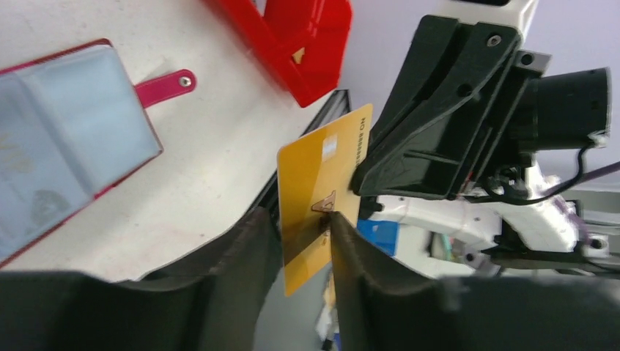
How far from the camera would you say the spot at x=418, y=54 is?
18.6cm
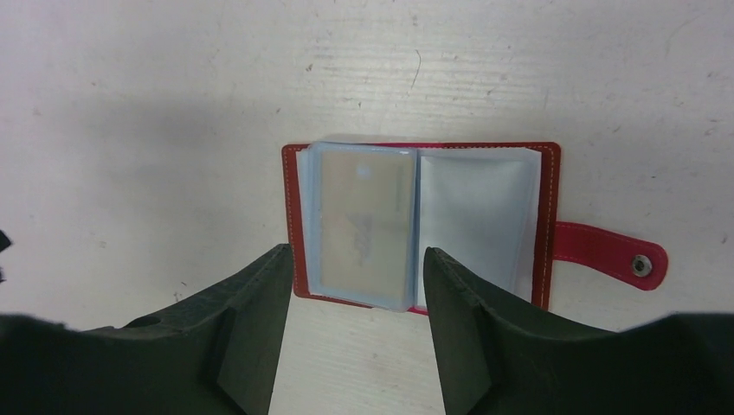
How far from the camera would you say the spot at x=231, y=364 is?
7.9cm
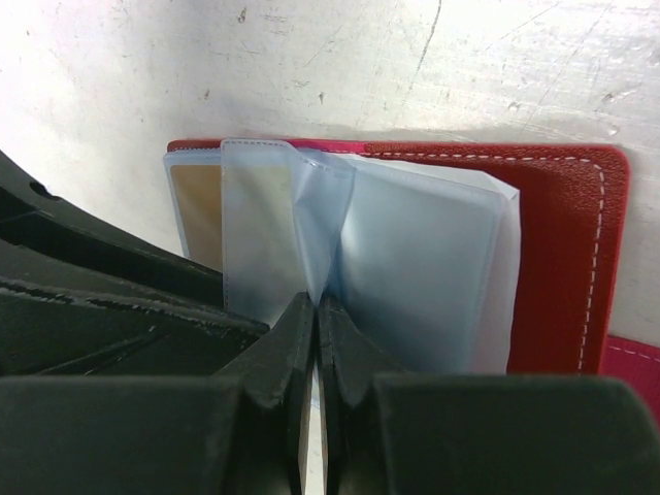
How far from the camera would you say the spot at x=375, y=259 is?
11.9cm
